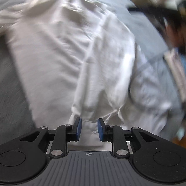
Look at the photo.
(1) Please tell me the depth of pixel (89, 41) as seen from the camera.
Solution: 207 millimeters
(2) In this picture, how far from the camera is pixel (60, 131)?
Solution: 85 millimeters
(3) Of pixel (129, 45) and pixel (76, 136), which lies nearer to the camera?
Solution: pixel (76, 136)
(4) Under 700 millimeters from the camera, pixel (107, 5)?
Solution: yes
